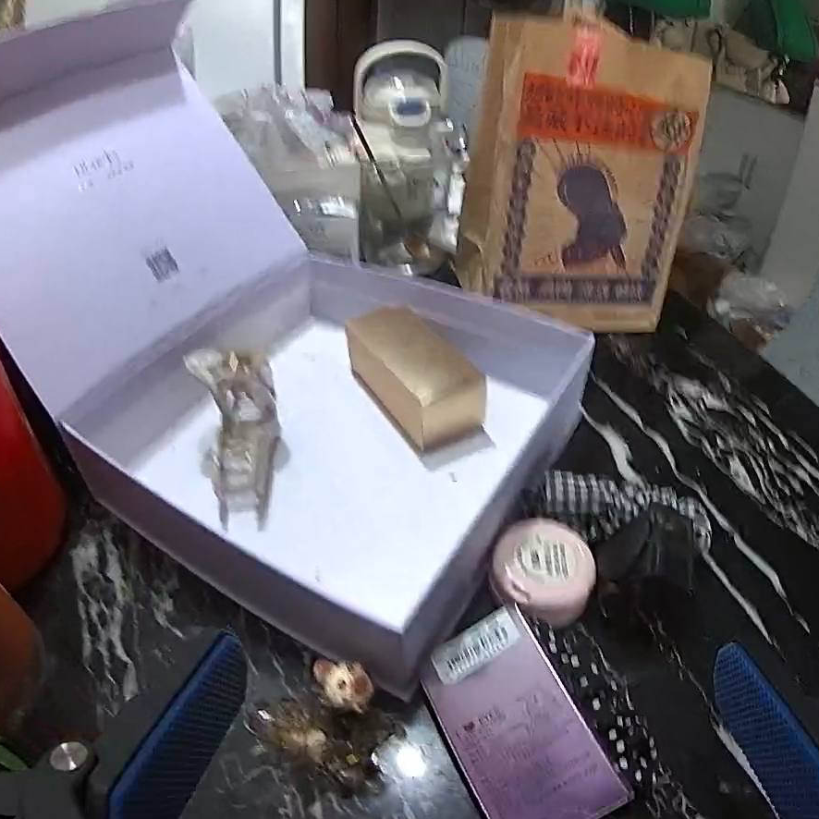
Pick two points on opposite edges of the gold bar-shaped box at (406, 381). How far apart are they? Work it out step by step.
True size ≈ 5.8 cm
Edge pixels: (378, 405), (452, 345)
Size in pixels = √((452 - 378)² + (405 - 345)²) = 95 px
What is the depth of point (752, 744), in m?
0.088
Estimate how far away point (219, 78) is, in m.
0.745
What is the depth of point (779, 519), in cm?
31.8
